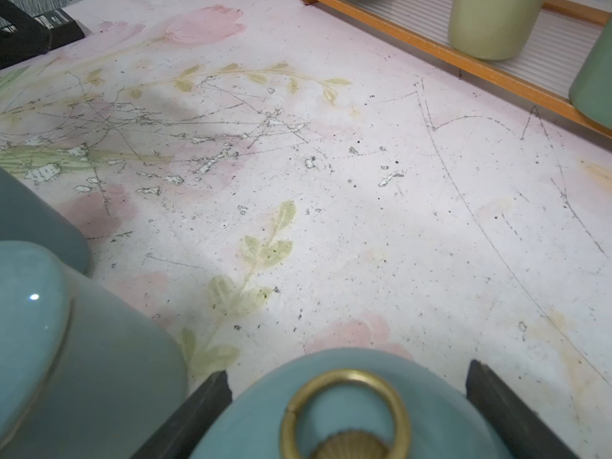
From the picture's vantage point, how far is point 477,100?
0.26 meters

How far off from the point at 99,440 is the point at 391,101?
286 millimetres

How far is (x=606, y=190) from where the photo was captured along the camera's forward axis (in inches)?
7.30

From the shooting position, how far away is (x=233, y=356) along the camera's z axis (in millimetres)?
173

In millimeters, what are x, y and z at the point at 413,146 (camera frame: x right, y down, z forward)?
(91, -65, 237)

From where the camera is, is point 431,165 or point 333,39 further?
point 333,39

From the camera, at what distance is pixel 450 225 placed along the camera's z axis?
193 mm

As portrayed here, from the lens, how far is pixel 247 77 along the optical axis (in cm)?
32.7

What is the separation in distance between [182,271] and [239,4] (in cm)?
40.6

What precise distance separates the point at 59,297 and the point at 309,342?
0.356ft

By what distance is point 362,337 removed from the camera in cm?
16.5

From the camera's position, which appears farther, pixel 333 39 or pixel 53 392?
pixel 333 39

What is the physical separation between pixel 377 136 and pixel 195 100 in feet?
0.62

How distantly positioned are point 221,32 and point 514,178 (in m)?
0.38

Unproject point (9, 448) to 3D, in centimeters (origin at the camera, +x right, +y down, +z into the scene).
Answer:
(-7.6, 5.3, 9.2)

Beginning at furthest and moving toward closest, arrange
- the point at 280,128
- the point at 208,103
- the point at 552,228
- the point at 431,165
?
the point at 208,103
the point at 280,128
the point at 431,165
the point at 552,228

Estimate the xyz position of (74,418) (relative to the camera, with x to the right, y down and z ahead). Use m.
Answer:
(-0.071, 0.055, 0.108)

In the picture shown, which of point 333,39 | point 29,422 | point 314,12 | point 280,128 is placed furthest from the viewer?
point 314,12

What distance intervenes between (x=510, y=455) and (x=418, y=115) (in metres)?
0.25

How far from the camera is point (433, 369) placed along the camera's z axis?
5.91 inches

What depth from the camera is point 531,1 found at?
219 millimetres

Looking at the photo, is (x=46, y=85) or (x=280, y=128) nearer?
(x=280, y=128)

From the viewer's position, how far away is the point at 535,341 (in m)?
0.15
